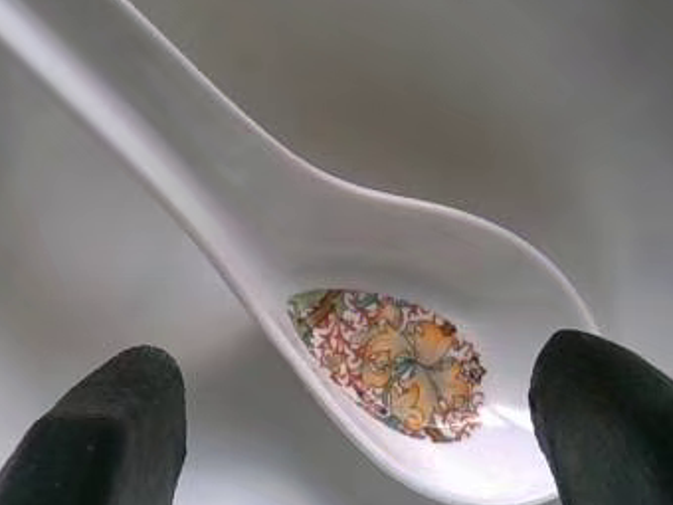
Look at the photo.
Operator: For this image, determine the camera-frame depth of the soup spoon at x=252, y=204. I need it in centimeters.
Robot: 12.7 centimeters.
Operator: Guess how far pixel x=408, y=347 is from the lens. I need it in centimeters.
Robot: 14.5 centimeters.
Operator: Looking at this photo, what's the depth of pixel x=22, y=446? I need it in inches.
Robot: 2.7 inches.
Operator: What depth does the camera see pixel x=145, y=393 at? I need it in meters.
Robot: 0.081 meters.
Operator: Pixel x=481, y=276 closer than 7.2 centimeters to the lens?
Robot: No.
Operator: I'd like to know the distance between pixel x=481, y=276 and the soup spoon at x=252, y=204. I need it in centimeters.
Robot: 4.8 centimeters.
